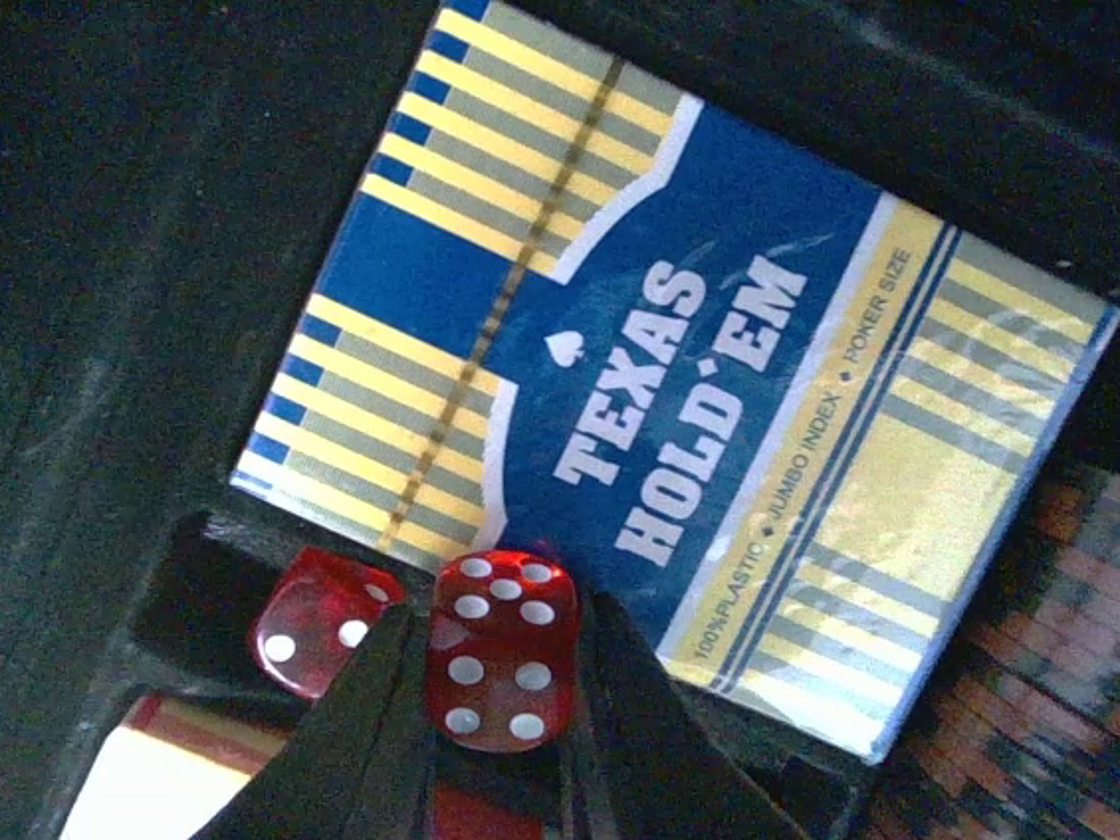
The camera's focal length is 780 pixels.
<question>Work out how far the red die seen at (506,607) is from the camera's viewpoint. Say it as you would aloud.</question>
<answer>Nine centimetres.</answer>
